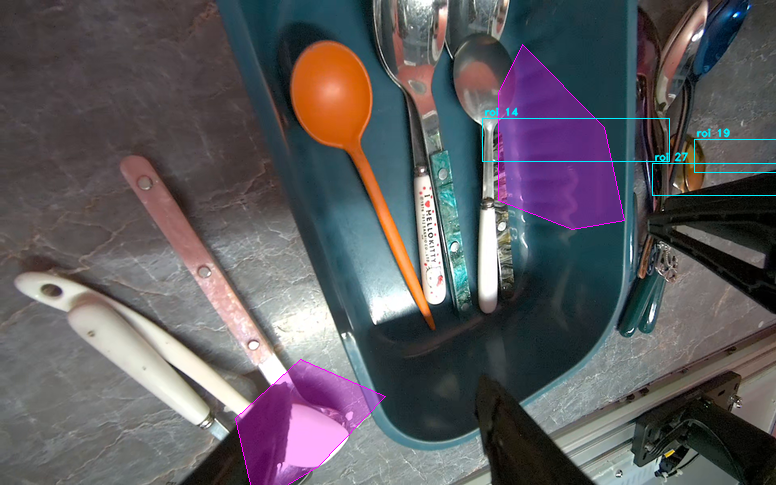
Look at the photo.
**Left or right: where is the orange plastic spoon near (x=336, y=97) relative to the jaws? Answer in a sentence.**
For alignment with the orange plastic spoon near (x=336, y=97), the direction of travel is left.

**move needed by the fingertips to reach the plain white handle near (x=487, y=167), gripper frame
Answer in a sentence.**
The three-part move needed to put the fingertips on the plain white handle near (x=487, y=167) is 6.5 centimeters right, 4.9 centimeters up and 11.1 centimeters forward.

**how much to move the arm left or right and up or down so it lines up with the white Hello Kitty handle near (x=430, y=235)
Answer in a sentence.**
Aiming the tool tip at the white Hello Kitty handle near (x=430, y=235) without moving forward requires 2.9 centimeters right and 1.3 centimeters up.

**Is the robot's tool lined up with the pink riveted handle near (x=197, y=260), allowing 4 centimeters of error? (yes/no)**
no

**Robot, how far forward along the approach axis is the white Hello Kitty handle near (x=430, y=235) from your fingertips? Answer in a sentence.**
Along the tool axis, the white Hello Kitty handle near (x=430, y=235) sits beyond the tool tip by 9.3 centimeters.

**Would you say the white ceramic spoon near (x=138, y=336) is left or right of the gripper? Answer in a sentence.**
In the photo, the white ceramic spoon near (x=138, y=336) is found to the left of the gripper.

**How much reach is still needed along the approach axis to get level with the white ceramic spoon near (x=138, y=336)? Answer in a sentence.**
The axial distance from the jaws to the white ceramic spoon near (x=138, y=336) is 3.9 centimeters.

